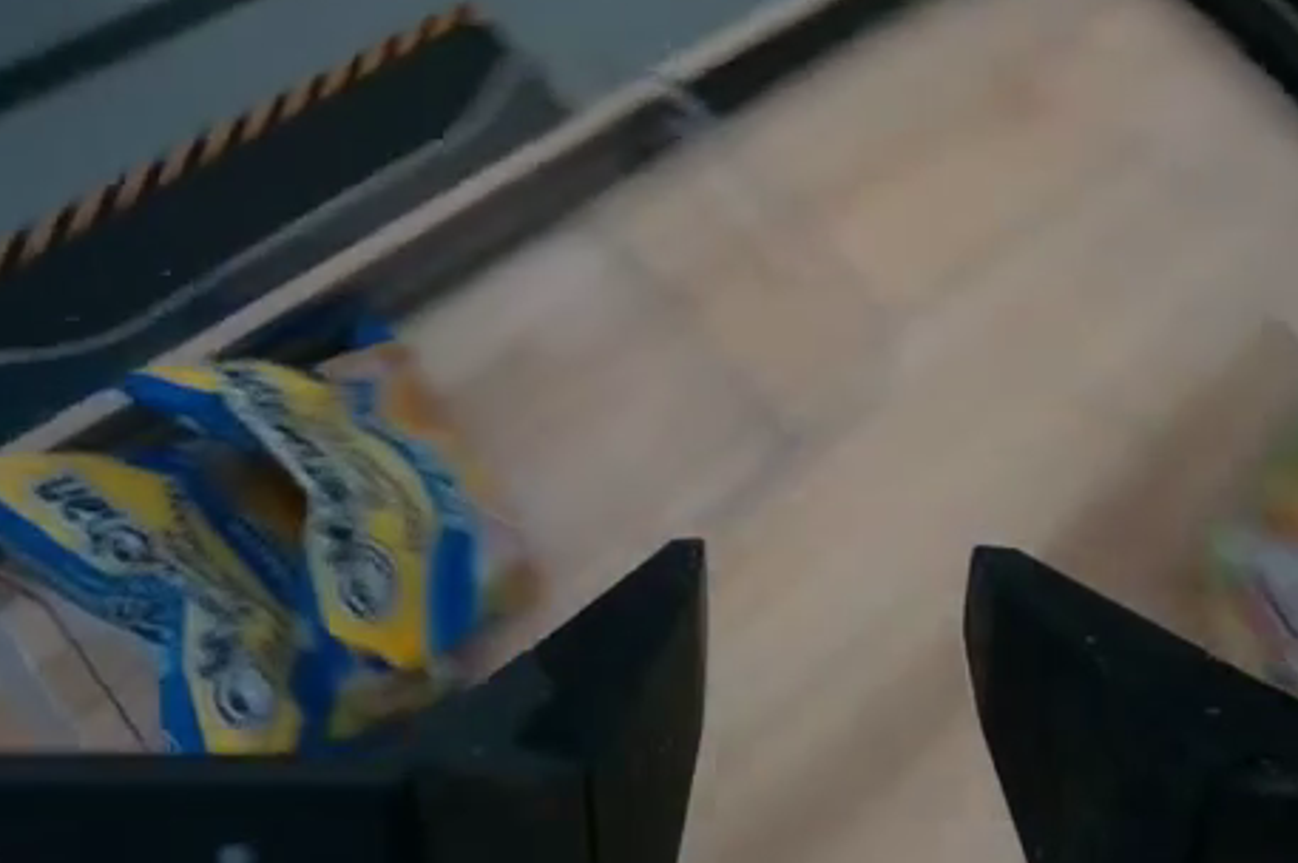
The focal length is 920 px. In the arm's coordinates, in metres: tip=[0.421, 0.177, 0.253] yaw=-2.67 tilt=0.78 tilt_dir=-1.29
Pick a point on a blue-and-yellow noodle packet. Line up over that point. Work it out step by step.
Blue-and-yellow noodle packet: pixel (95, 520)
Spot straight below the gripper: (676, 756)
Gap right in the picture: about -0.164 m
Gap up in the picture: about 0.050 m
Picture right, in the arm's axes = (cos(yaw), sin(yaw)) = (cos(-2.67), sin(-2.67)) = (-0.891, -0.454)
Picture up, in the arm's axes = (-sin(yaw), cos(yaw)) = (0.454, -0.891)
Move = gap right * picture right + gap up * picture up = -0.164 * (-0.891, -0.454) + 0.050 * (0.454, -0.891) = (0.169, 0.030) m
Target = tip + move = (0.421, 0.177) + (0.169, 0.030) = (0.590, 0.207) m
Distance to move = sqrt(0.169^2 + 0.030^2) = 0.172 m
Lined up already (within 0.02 m)? 0.172 >= 0.02, so no
